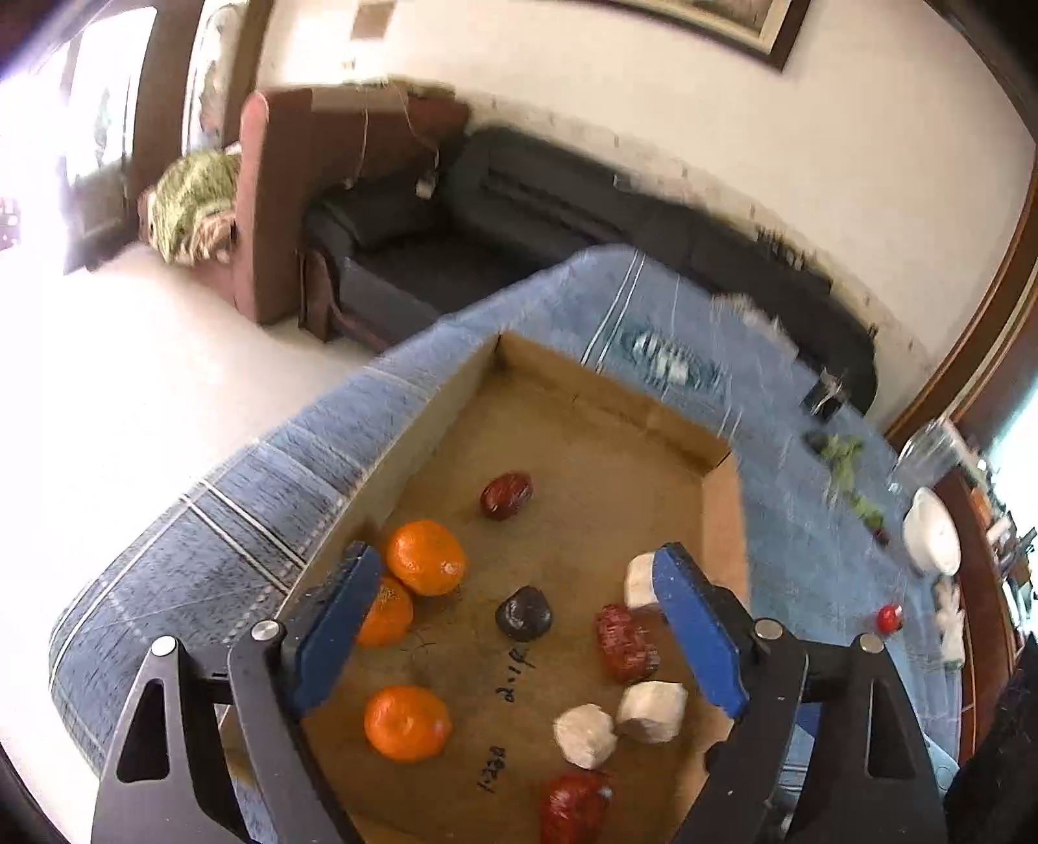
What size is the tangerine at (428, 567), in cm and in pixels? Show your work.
Actual size: about 3.6 cm
Edge pixels: (406, 523), (443, 596)
Size in the image = sqrt((443 - 406)^2 + (596 - 523)^2) = 82 px
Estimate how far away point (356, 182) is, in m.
1.132
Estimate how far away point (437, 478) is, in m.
0.223
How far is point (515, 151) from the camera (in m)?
1.230
